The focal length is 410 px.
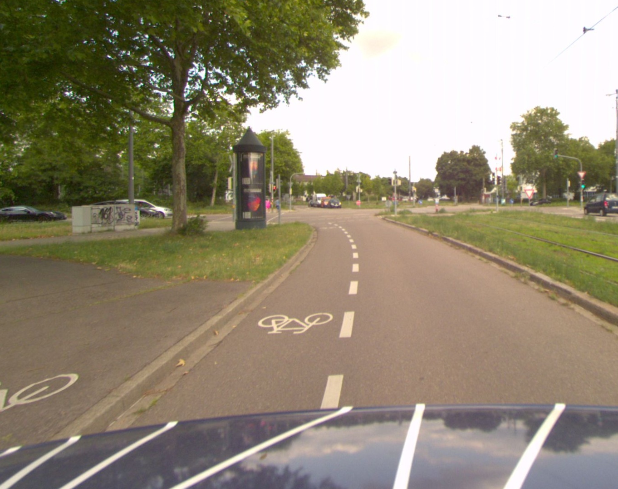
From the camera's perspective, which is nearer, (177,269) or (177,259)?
(177,269)

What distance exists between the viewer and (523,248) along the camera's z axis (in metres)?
11.7

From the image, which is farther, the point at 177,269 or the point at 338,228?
the point at 338,228

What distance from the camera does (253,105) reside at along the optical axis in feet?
65.9

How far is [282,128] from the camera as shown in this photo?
234 ft

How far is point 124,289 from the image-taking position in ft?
28.6

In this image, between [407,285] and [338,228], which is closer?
[407,285]

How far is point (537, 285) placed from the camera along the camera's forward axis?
6.31 m

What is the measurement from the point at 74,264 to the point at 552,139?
74.7m

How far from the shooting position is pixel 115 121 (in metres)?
19.0

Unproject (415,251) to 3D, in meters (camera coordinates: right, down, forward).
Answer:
(3.15, 0.25, 11.74)

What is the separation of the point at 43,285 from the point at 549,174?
76.4 metres

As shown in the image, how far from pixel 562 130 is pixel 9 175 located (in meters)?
75.5

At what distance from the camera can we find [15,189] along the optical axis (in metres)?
54.5

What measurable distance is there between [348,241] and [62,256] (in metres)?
8.31

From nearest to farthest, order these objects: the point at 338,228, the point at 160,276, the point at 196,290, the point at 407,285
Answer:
the point at 407,285, the point at 196,290, the point at 160,276, the point at 338,228

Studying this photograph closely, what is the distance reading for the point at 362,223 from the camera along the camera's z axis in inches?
993

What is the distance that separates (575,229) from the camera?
16168mm

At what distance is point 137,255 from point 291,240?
4824 millimetres

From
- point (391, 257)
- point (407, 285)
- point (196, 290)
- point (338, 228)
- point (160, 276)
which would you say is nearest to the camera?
point (407, 285)

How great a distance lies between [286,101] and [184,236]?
27.4ft

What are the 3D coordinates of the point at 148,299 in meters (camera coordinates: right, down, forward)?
(-2.37, 0.82, 7.66)

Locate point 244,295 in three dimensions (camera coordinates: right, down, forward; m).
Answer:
(-0.91, 0.80, 7.39)
